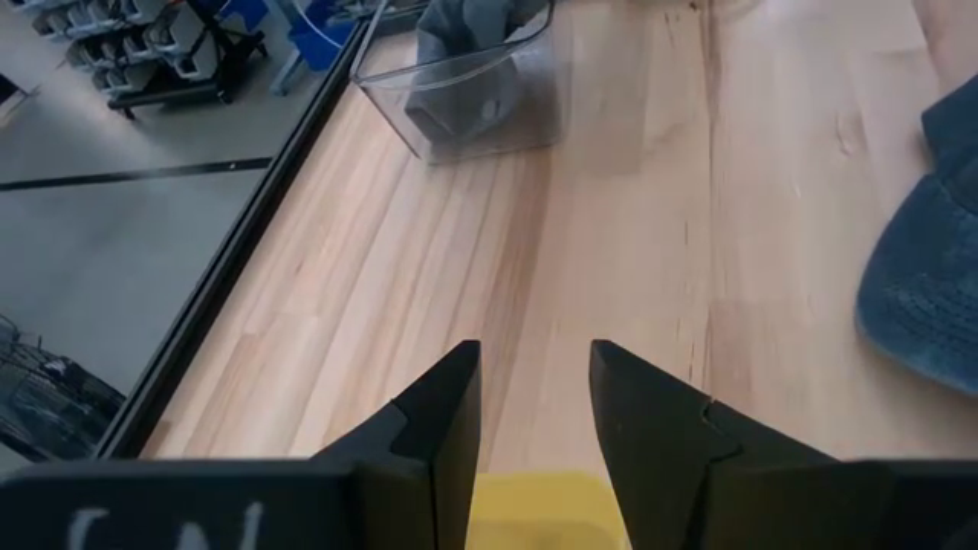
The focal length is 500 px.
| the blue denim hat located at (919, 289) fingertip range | 23.2 cm |
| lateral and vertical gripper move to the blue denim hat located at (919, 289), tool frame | 19.4 cm right and 2.9 cm down |
